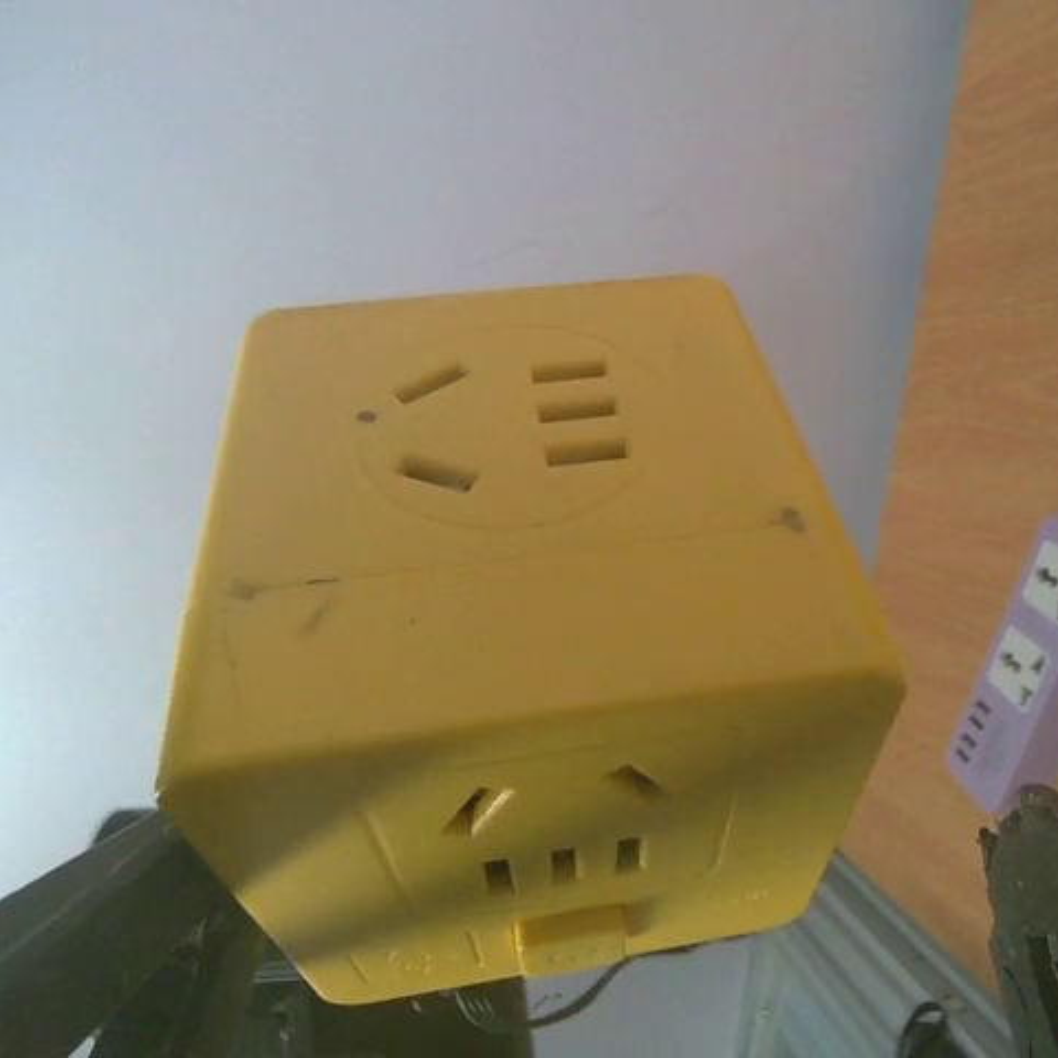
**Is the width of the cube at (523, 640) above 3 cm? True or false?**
True

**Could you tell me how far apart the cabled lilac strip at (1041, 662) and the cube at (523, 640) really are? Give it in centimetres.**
About 42.5 cm

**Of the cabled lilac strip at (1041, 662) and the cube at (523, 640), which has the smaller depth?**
The cube

